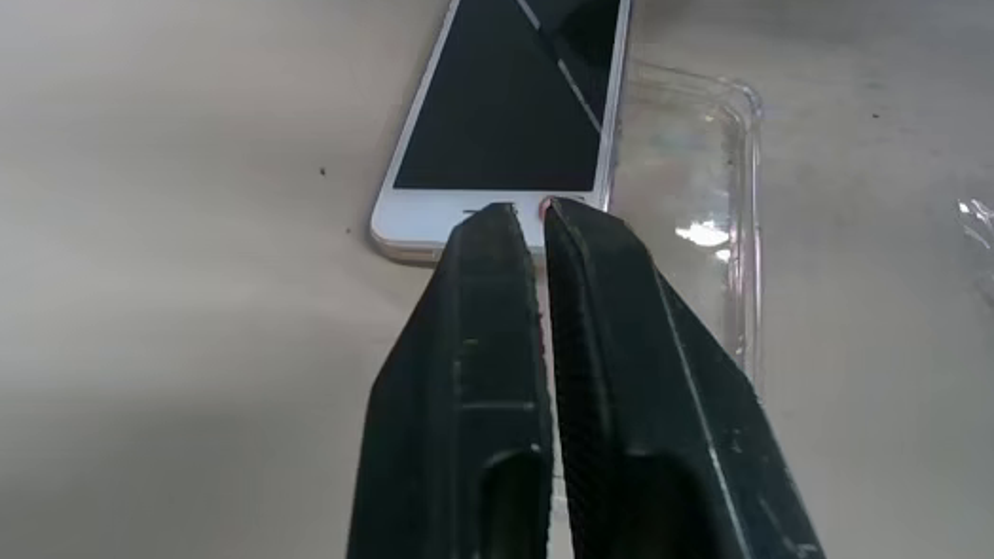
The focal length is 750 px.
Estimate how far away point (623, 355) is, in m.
0.065
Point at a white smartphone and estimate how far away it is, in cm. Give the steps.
Pixel: (511, 120)
Opposite edges: (418, 90), (618, 113)
Span in the image = √((618 − 418)² + (113 − 90)²) = 201 px
Physical span ≈ 5.5 cm
Depth = focal length × physical span ÷ span in the image = 750 × 5.5 ÷ 201 = 20.5 cm
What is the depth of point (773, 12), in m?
0.246
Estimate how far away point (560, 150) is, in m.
0.191
